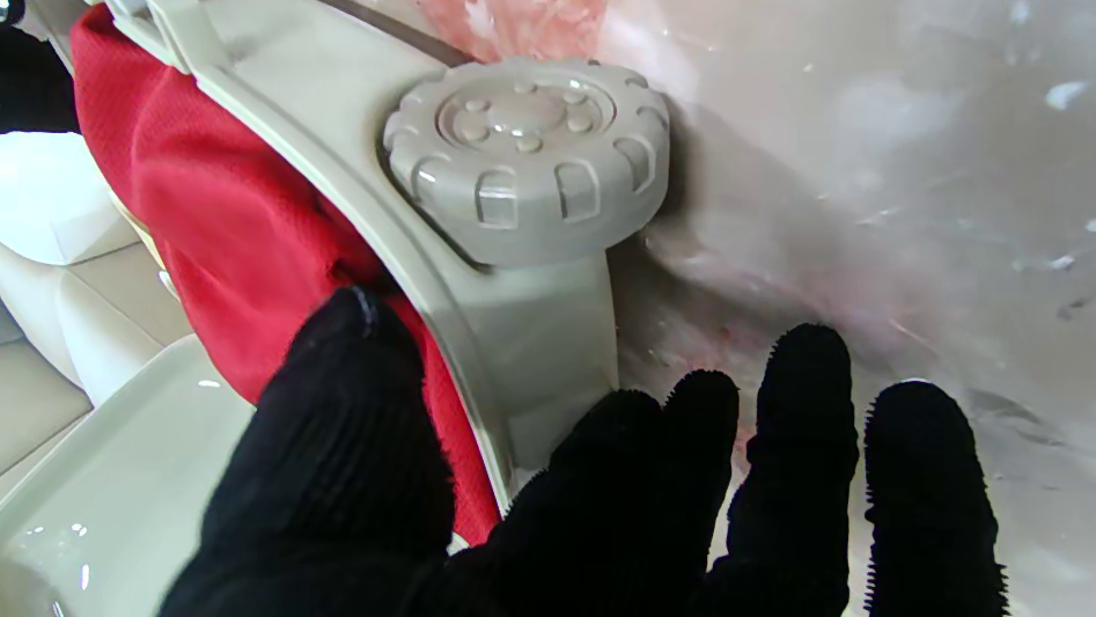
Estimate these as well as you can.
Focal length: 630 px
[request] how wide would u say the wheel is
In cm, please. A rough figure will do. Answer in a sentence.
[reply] A grasp on the wheel requires a jaw opening of about 5 cm.
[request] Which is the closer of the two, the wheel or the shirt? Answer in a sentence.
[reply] Looking at the wheel and the shirt, the camera sits closer to the wheel.
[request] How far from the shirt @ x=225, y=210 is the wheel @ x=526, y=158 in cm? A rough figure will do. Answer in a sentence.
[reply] Between the wheel and the shirt, the distance is 9 cm.
